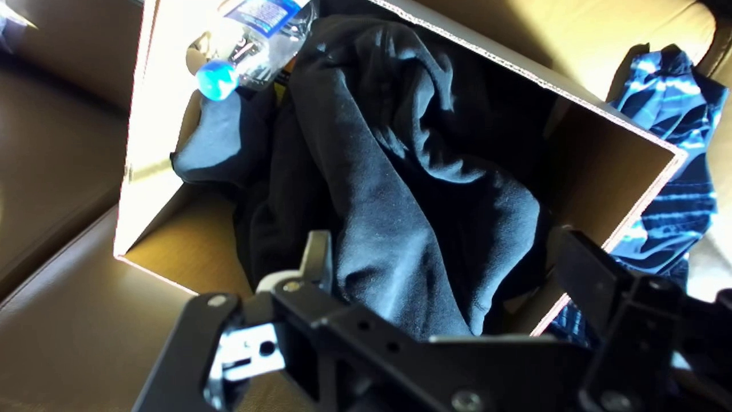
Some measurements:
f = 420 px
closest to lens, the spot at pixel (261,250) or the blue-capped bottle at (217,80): the blue-capped bottle at (217,80)
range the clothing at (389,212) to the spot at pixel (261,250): 146 mm
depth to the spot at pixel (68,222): 459 mm
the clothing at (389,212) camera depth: 365 mm
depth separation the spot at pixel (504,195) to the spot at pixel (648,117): 192 mm
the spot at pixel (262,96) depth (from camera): 431 mm
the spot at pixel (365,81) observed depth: 404 mm
